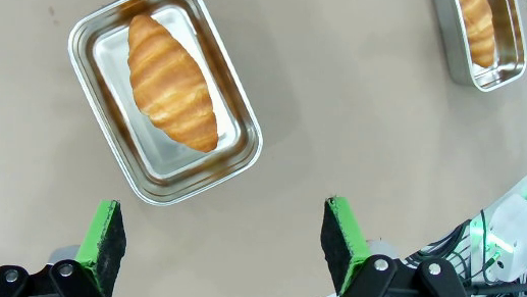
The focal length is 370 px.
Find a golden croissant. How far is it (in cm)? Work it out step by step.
Pixel: (168, 84)
Endpoints: (145, 16), (188, 146)
Size in the image = sqrt((188 - 145)**2 + (146 - 16)**2) = 137 px
True size ~ 13.1 cm
Depth = focal length * true size / size in the image = 370 * 13.1 / 137 = 35.4 cm
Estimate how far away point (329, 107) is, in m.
0.391
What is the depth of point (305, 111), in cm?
38.9
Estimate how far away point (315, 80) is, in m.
0.387
